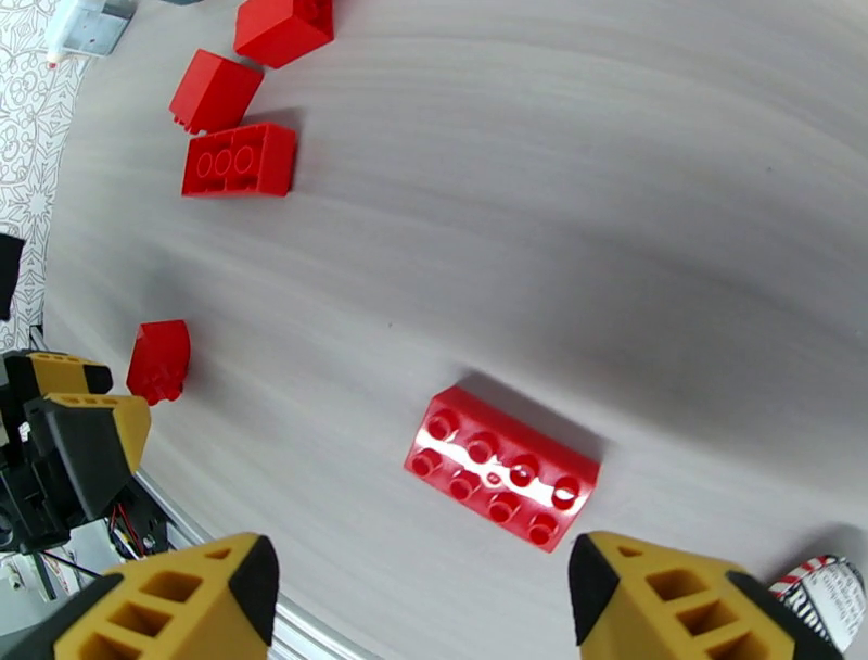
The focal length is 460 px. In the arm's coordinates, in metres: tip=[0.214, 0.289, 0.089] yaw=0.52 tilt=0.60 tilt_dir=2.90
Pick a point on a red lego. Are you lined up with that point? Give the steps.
Red lego: pixel (477, 455)
Spot straight below the gripper: (517, 476)
Error right in the image ≈ -0.014 m
Error up in the image ≈ 0.006 m
Image right, in the arm's axes = (cos(yaw), sin(yaw)) = (cos(0.52), sin(0.52)) = (0.868, 0.497)
Image up, in the arm's axes = (-sin(yaw), cos(yaw)) = (-0.497, 0.868)
Move = error right × image right + error up × image up = -0.014 × (0.868, 0.497) + 0.006 × (-0.497, 0.868) = (-0.015, -0.002) m
New position = tip + move = (0.214, 0.289) + (-0.015, -0.002) = (0.199, 0.287) m
Length of the move = √((-0.015)² + (-0.002)²) = 0.015 m
Lined up (within 0.02 m)? 0.015 < 0.02, so yes
